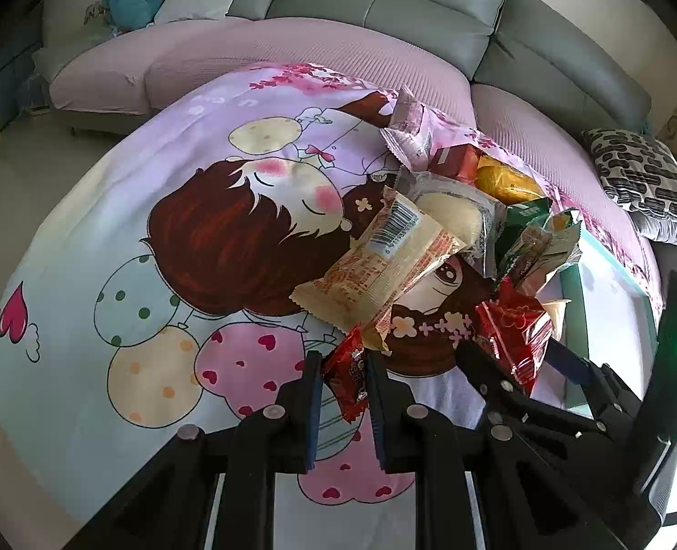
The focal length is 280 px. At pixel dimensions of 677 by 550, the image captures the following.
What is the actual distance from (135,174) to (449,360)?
28.2 centimetres

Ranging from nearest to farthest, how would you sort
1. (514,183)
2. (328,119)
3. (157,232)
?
(157,232)
(514,183)
(328,119)

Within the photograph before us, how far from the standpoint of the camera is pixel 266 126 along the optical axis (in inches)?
9.06

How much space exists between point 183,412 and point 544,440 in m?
0.17

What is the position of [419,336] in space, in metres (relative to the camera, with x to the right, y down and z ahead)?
(0.052, 0.039, 0.173)

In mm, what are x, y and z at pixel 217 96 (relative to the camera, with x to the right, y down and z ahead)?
(-138, -206, 251)

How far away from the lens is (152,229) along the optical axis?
15.8cm

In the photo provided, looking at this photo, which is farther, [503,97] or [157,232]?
[503,97]

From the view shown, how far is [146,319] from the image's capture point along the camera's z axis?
0.432 feet

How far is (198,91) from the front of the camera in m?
0.26

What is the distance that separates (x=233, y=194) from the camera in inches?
7.38

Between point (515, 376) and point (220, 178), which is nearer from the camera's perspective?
point (515, 376)

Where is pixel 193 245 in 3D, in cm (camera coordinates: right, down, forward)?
(-9.3, -2.0, 16.2)

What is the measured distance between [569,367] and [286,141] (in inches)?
11.47

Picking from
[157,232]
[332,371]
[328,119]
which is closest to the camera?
[332,371]

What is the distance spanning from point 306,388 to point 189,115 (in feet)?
0.94

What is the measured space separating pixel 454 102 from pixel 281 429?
0.57 m

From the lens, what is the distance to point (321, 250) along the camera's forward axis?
0.19 meters

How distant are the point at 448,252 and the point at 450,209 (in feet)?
0.14

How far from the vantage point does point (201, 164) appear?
19.5cm

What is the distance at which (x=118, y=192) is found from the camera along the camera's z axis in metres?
0.17

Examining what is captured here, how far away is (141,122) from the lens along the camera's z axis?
0.54m

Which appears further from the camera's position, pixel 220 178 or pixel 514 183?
pixel 514 183
